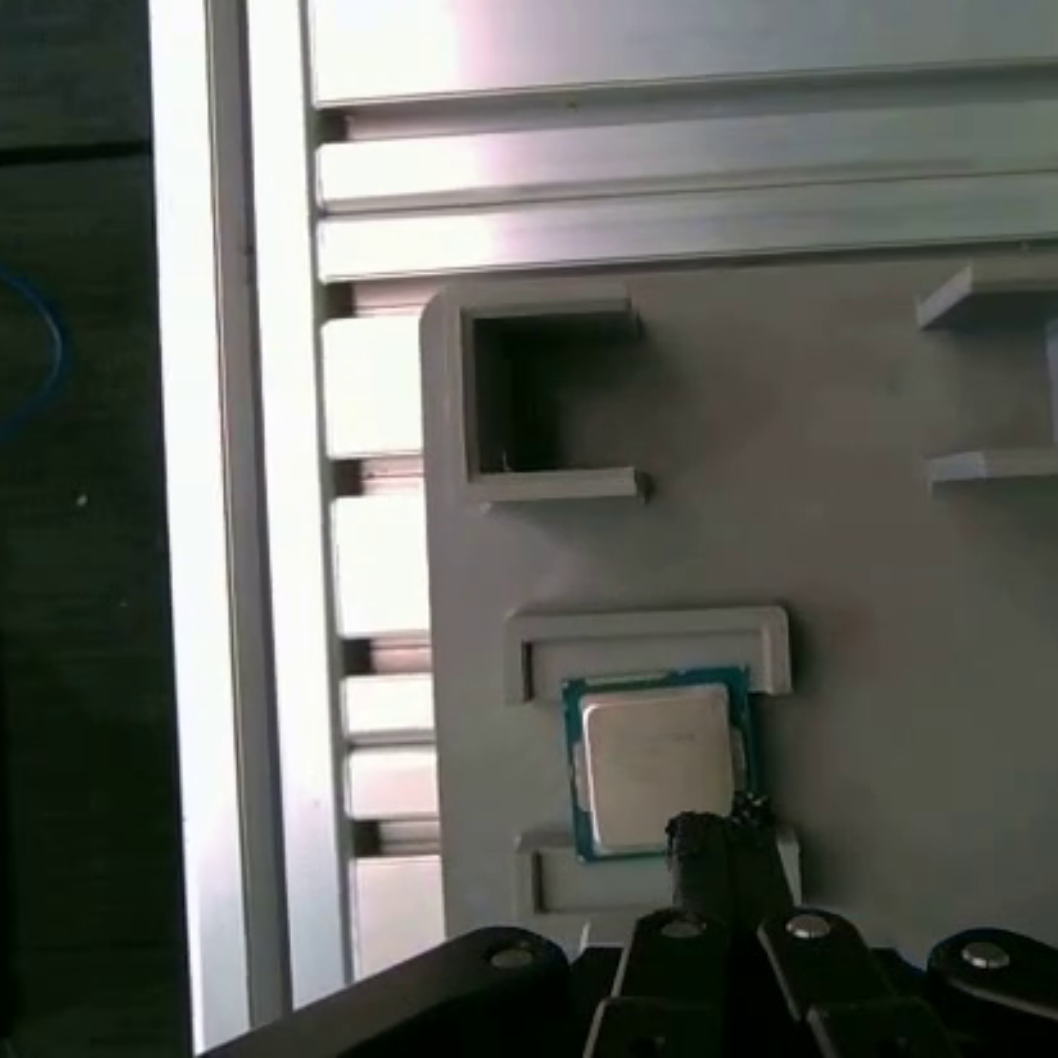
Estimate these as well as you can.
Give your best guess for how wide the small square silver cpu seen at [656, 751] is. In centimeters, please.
3.4
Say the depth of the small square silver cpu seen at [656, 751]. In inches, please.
8.0
